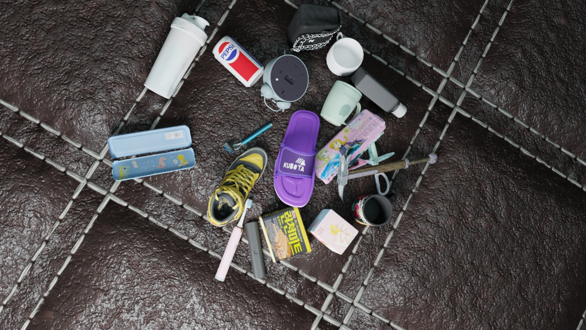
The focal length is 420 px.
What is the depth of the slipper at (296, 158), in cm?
108.1
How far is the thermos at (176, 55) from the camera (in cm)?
108.9
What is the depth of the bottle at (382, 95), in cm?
115.6
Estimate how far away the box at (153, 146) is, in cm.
108.4
